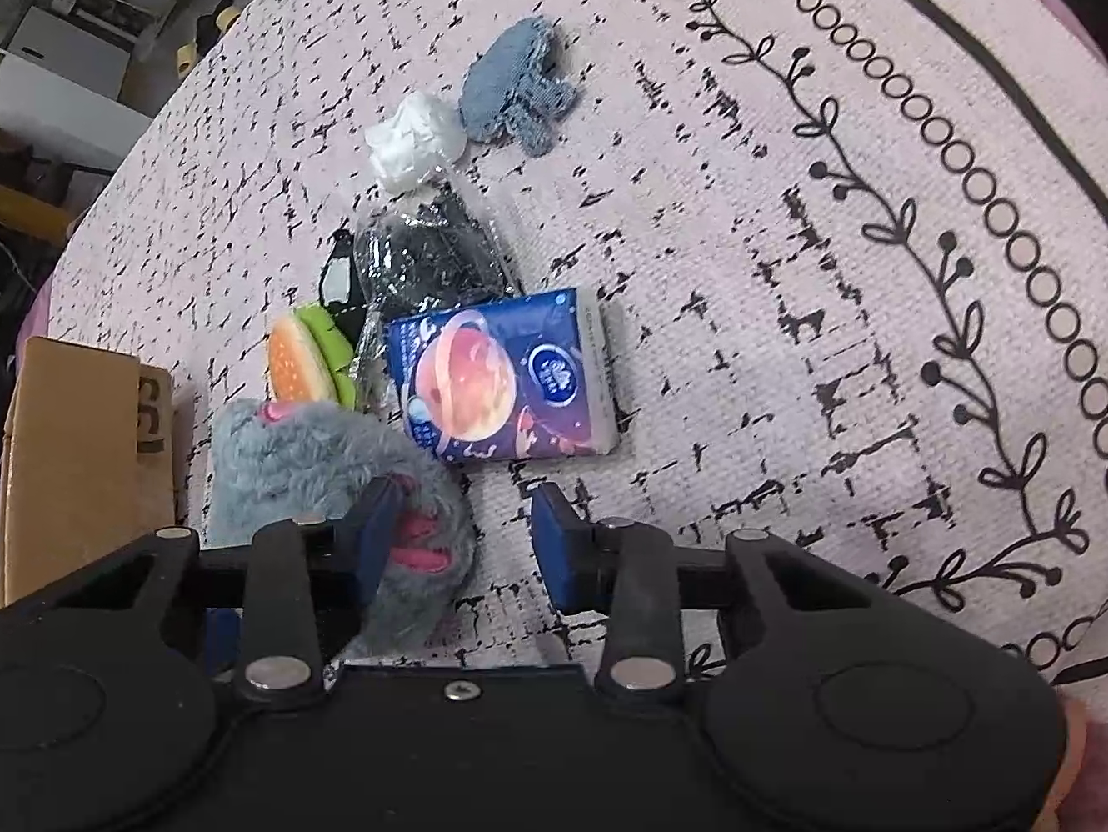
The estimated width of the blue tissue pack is 5.0 cm.
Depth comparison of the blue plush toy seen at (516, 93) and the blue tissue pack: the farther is the blue plush toy.
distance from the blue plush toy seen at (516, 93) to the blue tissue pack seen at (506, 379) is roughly 12.6 cm
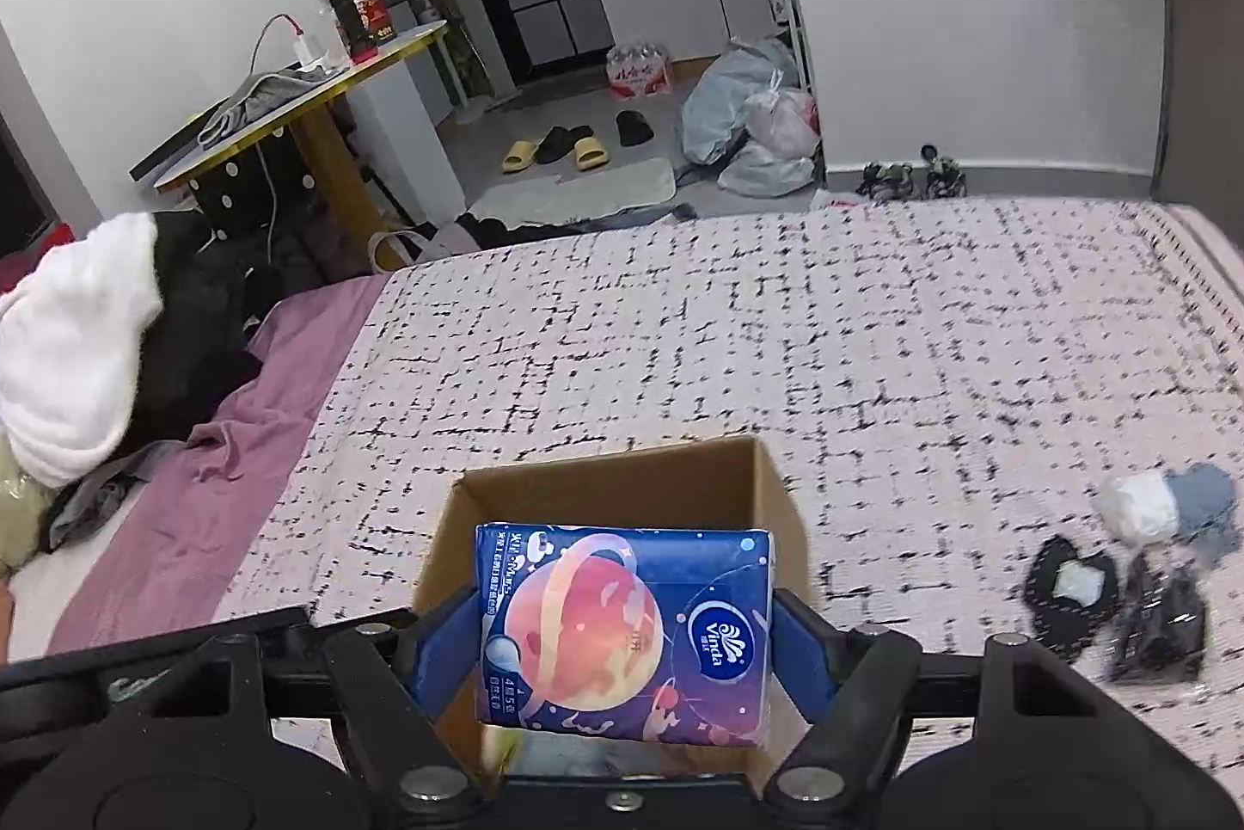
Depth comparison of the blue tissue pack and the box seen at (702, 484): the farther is the box.
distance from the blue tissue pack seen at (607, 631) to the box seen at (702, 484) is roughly 16.1 cm
